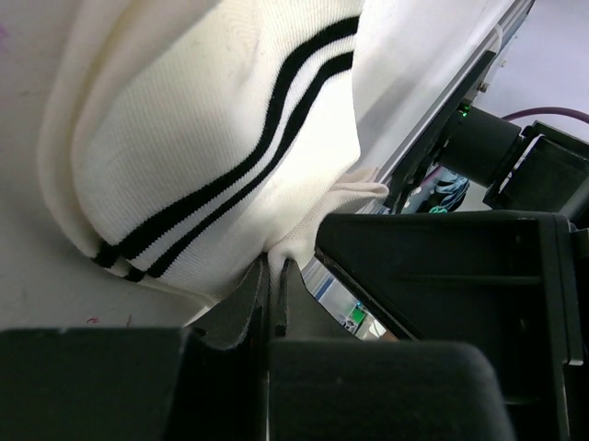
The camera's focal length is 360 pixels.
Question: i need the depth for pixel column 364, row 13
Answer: The distance from the camera to pixel column 364, row 13 comes out to 11.5 cm.

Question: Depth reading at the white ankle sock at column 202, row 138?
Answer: Relative to the camera, the white ankle sock at column 202, row 138 sits at a depth of 7.9 cm.

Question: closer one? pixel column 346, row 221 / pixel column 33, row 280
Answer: Between pixel column 346, row 221 and pixel column 33, row 280, the lens is nearest to pixel column 33, row 280.

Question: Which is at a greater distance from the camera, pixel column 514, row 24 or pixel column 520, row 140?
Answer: Measured from the camera, the farther of pixel column 514, row 24 and pixel column 520, row 140 is pixel column 514, row 24.

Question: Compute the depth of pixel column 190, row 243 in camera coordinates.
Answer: Pixel column 190, row 243 sits 9.9 cm from the camera.

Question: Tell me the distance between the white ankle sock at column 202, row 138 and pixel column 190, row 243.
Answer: The white ankle sock at column 202, row 138 and pixel column 190, row 243 sit about 3.3 cm from each other.

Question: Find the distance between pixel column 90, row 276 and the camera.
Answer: Along the camera's viewing axis, pixel column 90, row 276 is 7.7 cm out.

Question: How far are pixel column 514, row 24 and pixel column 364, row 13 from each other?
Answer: A straight line from pixel column 514, row 24 to pixel column 364, row 13 would be 44.1 cm long.

